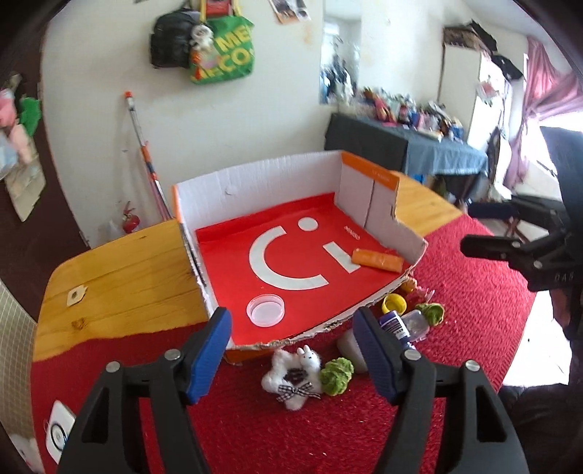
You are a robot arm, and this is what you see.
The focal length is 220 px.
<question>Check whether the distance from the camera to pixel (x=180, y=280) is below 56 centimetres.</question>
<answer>yes</answer>
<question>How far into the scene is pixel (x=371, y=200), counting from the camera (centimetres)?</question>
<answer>32.3</answer>
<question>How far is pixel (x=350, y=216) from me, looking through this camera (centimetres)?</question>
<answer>37.4</answer>
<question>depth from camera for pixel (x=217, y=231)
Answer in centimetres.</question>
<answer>33.3</answer>
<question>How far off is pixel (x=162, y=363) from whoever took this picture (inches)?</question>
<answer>2.7</answer>
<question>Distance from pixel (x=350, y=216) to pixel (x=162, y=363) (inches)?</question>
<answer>14.1</answer>
